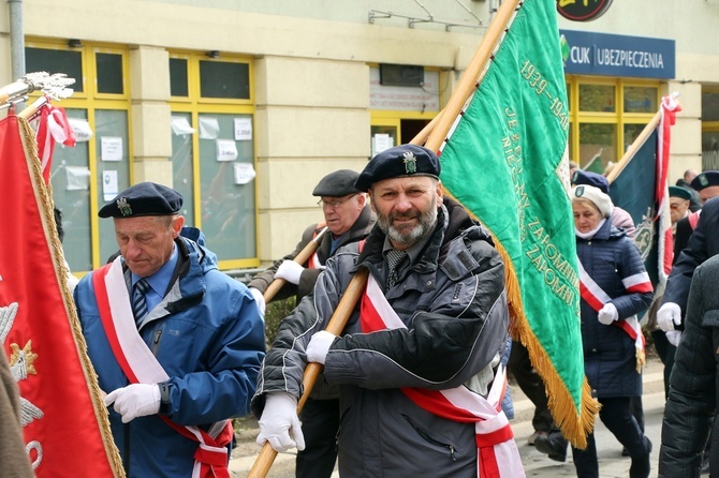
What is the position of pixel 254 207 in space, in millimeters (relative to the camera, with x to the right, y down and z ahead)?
(-1184, -358, 14336)

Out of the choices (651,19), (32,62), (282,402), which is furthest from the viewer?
(651,19)

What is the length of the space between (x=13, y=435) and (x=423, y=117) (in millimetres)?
13967

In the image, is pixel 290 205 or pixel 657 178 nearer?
pixel 657 178

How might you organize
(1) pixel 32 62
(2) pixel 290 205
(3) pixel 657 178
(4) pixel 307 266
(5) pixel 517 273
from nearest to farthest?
(5) pixel 517 273, (4) pixel 307 266, (3) pixel 657 178, (1) pixel 32 62, (2) pixel 290 205

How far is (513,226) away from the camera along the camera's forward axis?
5.18m

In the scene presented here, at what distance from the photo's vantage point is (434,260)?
4094 mm

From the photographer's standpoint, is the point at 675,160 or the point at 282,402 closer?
the point at 282,402

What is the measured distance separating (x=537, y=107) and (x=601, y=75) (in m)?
13.0

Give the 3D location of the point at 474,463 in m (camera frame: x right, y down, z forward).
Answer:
(0.37, 0.73, 4.10)

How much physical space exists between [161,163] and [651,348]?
5.36 meters

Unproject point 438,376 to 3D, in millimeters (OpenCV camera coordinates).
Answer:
(248, 434, 3988)

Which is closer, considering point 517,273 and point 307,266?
point 517,273

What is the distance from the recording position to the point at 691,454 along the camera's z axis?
4090 mm

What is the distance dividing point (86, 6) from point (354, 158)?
13.6ft

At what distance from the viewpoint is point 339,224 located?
6473mm

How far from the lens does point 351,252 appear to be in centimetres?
448

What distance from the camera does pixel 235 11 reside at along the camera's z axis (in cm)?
1338

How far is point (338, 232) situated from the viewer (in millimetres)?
6523

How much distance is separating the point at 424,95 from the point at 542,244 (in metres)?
10.5

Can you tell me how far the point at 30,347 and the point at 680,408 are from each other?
83.9 inches

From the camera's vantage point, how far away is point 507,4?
5.62 m

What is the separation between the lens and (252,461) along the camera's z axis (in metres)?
8.30
